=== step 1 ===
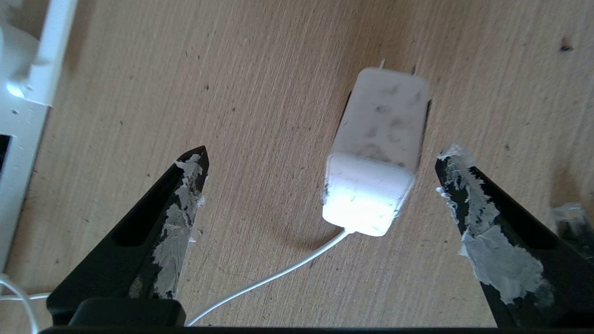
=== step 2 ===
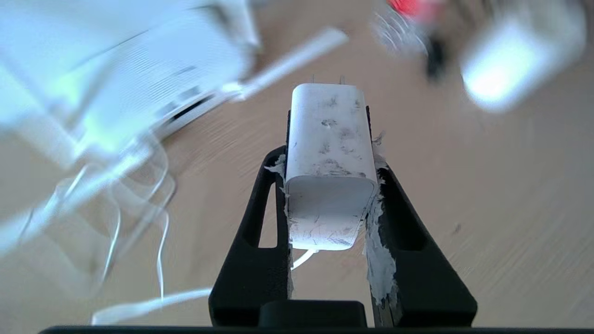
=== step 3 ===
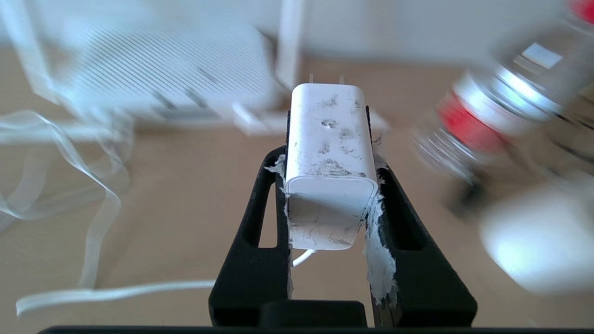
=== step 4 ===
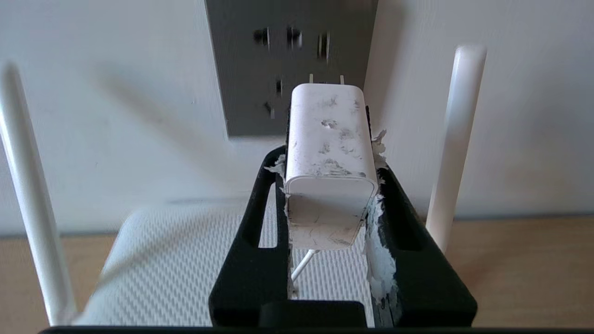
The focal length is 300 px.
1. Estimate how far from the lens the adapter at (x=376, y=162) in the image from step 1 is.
approximately 89 mm
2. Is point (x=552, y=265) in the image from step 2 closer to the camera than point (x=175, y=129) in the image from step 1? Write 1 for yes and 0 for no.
0
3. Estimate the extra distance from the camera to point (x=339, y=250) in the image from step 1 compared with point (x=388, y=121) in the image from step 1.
approximately 72 mm
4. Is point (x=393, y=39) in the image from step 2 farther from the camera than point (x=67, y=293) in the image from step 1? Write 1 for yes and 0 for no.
1
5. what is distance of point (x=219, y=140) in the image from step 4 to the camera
approximately 217 mm
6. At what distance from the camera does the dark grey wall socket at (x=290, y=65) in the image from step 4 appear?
approximately 174 mm
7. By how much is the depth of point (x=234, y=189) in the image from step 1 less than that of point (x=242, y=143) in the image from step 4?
36 mm
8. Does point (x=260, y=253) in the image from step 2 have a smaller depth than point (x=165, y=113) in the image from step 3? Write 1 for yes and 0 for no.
1
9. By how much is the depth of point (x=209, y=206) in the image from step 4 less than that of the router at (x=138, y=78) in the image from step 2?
113 mm
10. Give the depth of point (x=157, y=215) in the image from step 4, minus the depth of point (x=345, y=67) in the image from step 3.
-202 mm
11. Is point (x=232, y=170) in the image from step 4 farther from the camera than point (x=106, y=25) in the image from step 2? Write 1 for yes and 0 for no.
0
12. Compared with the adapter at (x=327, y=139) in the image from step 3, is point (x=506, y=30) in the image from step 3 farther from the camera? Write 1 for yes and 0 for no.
1
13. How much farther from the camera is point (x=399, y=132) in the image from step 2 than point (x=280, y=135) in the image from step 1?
199 mm
